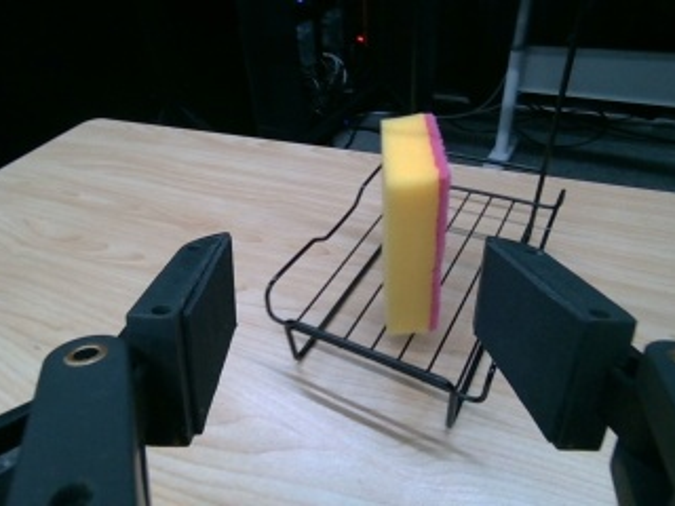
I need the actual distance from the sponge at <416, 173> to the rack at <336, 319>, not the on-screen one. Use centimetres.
approx 15.8 centimetres
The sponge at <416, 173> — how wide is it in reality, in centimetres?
3.0 centimetres
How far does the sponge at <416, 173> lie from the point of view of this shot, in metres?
The camera is 0.210 metres from the sponge at <416, 173>.
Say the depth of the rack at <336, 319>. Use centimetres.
I'd say 33.9 centimetres.
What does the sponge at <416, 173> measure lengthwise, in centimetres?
Maybe 12.4 centimetres.
